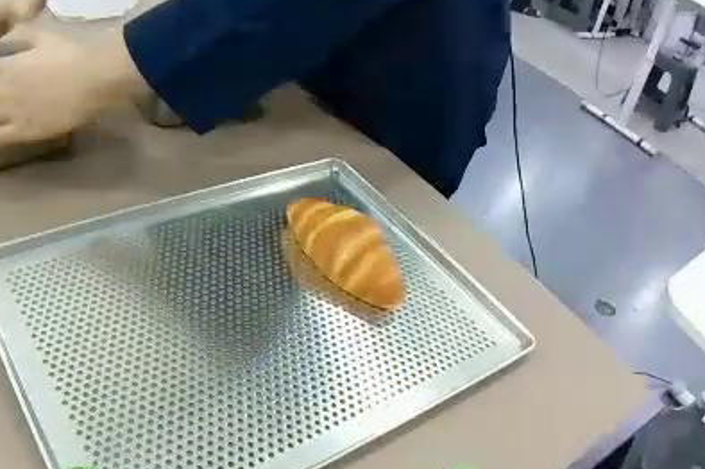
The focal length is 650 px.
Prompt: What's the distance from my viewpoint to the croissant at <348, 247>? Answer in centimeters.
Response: 55.0 centimeters

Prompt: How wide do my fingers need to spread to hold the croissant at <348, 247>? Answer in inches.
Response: 2.5 inches

